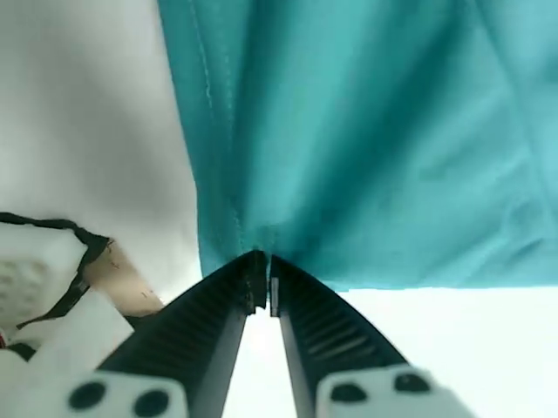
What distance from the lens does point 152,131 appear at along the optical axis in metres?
0.120

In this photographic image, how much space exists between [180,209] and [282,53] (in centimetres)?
6.1

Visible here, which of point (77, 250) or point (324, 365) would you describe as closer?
point (324, 365)

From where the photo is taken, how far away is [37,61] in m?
0.114

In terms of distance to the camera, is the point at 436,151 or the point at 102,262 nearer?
the point at 436,151

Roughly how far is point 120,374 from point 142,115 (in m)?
0.073

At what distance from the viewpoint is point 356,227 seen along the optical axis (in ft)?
0.425

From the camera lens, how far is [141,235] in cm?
13.9

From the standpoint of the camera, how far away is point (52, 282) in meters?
0.137

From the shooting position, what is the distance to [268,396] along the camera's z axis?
0.564ft

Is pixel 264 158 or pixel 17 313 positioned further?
pixel 17 313

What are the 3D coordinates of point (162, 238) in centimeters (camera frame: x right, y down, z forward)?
(-4.4, 1.0, 13.9)

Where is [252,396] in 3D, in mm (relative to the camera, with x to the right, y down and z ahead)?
(-15, 82, 172)

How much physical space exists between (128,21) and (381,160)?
0.081 m

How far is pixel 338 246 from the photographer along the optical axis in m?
0.133

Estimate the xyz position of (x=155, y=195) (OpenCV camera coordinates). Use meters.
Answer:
(-0.044, -0.005, 0.131)

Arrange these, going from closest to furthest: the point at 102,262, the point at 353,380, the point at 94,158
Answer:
1. the point at 353,380
2. the point at 94,158
3. the point at 102,262

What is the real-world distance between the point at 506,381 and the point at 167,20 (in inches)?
6.77

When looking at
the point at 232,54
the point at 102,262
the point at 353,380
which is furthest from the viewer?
the point at 102,262

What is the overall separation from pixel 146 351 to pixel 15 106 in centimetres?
8.9

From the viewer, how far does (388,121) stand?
11.4 cm

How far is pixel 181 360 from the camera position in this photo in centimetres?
8.5

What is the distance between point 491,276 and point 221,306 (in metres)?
0.090
